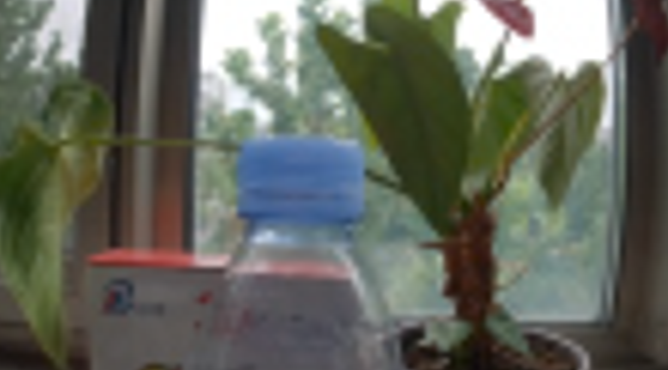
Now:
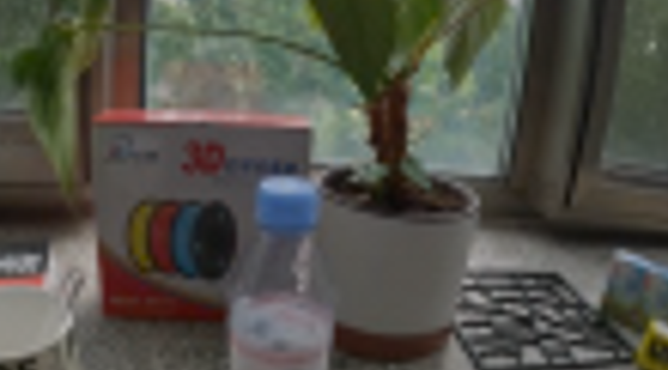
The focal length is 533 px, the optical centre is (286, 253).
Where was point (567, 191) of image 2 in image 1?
out of view
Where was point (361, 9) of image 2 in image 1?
[420, 101]
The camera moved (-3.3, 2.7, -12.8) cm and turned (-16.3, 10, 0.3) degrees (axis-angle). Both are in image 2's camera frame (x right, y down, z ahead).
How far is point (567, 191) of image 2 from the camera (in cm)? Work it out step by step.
In image 1: out of view, so can't triangulate
Estimated depth: about 82.1 cm
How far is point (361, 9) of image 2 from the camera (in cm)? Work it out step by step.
In image 1: (420, 101)
Lens distortion: too large to triangulate
Estimated depth: about 40.1 cm
